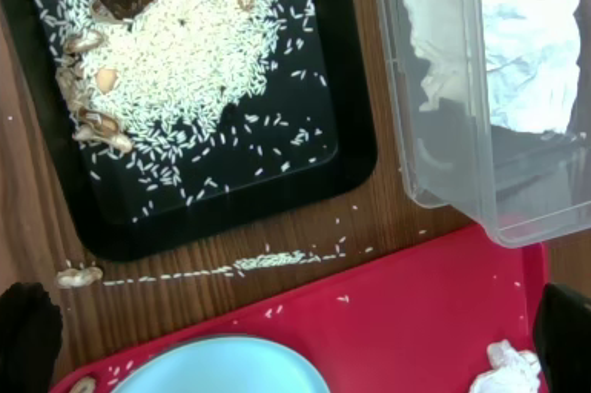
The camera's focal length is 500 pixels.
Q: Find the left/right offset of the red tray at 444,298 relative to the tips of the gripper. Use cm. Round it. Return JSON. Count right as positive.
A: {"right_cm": 12}
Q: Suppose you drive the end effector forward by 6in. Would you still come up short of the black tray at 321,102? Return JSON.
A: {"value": true}
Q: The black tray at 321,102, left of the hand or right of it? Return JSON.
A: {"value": "right"}
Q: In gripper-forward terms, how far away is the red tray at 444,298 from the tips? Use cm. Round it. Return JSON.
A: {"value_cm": 24}
